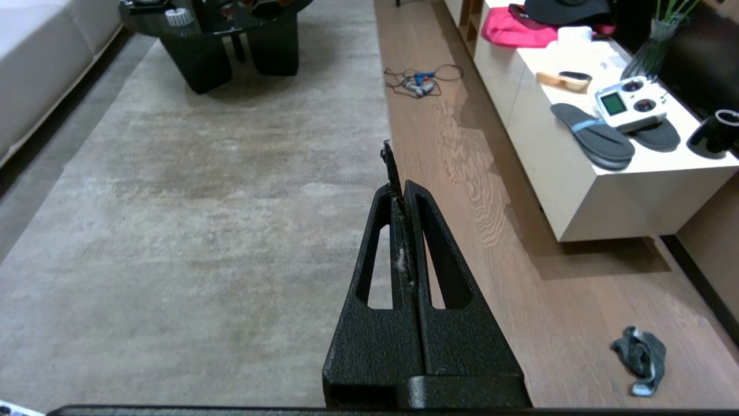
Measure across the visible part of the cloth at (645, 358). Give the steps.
True size ≈ 10.6 cm
Endpoints: (626, 367), (665, 349)
Apparent size = √((665 − 626)² + (367 − 349)²) = 43 px
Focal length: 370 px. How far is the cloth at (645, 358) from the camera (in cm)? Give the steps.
Depth = focal length × true size / apparent size = 370 × 10.6 / 43 = 91.2 cm
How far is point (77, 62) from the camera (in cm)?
183.8
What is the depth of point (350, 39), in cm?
225.7
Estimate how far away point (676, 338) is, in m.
1.047
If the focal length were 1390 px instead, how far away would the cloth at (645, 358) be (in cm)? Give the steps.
Depth = focal length × true size / apparent size = 1390 × 10.6 / 43 = 342.7 cm
